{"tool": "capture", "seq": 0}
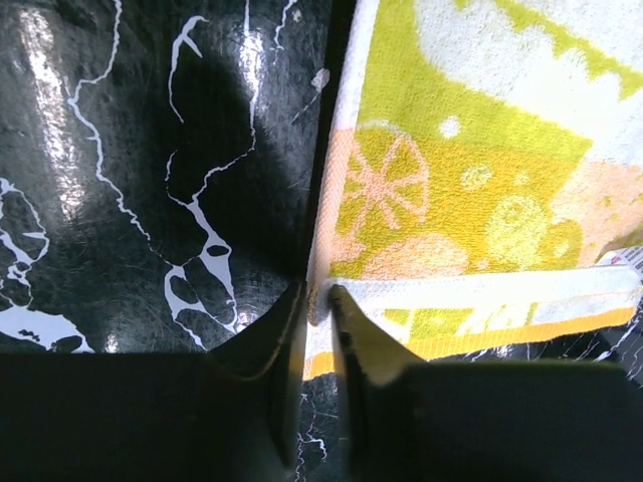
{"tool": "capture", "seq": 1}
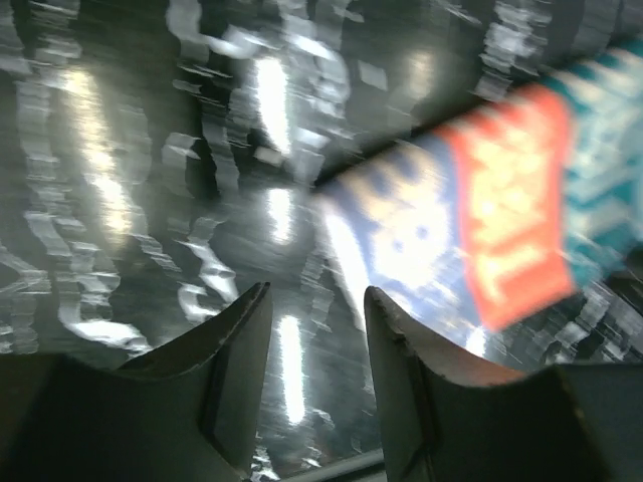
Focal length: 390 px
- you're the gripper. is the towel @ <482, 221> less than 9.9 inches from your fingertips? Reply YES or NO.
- YES
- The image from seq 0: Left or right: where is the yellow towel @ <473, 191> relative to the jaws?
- right
